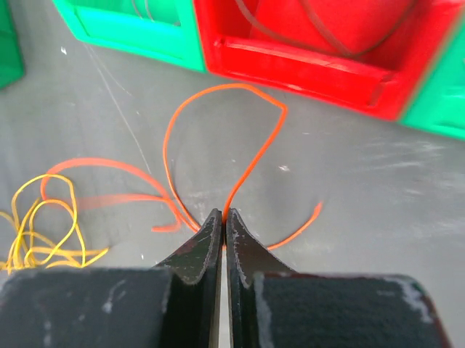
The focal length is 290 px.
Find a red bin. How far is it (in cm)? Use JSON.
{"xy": [357, 54], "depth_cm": 18.1}
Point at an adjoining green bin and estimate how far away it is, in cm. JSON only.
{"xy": [157, 29], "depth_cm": 18.4}
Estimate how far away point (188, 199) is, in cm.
23.9
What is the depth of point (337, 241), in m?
0.200
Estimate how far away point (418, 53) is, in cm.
12.0
